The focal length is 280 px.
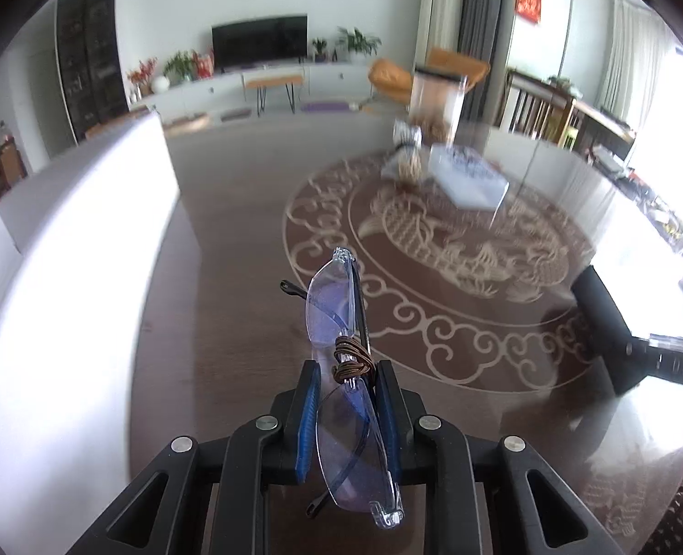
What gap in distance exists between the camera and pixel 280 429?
72 mm

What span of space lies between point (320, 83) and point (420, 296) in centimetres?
308.1

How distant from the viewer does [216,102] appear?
7.896 feet

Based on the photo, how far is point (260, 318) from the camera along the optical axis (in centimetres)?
16.4

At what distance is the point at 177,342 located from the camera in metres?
0.15

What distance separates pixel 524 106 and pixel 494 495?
10.158 feet

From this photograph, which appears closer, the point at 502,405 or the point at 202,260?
the point at 502,405

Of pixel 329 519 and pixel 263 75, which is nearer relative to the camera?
pixel 329 519

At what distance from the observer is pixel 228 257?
19.8 cm

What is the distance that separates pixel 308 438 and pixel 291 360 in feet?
0.24

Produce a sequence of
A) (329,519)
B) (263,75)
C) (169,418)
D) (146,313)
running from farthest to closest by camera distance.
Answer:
(263,75) > (146,313) > (169,418) > (329,519)

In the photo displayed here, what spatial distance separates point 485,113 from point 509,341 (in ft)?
10.42

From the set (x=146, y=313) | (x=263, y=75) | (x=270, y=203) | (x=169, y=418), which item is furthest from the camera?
(x=263, y=75)

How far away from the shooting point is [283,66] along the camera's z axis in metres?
2.30

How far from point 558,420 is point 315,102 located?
3.17 meters

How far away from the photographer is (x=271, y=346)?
15.1 centimetres

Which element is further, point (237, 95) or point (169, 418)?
point (237, 95)

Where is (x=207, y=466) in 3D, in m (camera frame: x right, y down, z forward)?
(-0.038, 0.051, 0.060)

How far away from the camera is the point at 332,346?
12.3 cm

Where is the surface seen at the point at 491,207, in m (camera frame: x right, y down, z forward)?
(0.146, -0.071, 0.246)

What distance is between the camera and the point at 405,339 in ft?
0.51

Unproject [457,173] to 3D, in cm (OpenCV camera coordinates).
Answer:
(10.1, -9.4, 22.6)

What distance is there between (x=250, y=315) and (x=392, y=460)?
12.4cm
